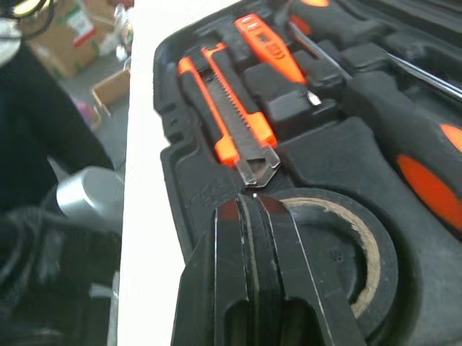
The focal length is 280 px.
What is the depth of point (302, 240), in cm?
7.1
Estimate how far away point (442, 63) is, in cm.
12.8
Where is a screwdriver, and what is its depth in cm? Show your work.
Location: (422, 143)
Opposite edges: (391, 161), (440, 117)
Apparent size = sqrt((440 - 391)^2 + (161 - 117)^2) = 66 px
Actual size ≈ 2.3 cm
Distance = focal length * actual size / apparent size = 280 * 2.3 / 66 = 9.8 cm
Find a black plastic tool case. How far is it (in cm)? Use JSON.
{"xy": [334, 155], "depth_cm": 11.2}
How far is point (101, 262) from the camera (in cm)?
32.0
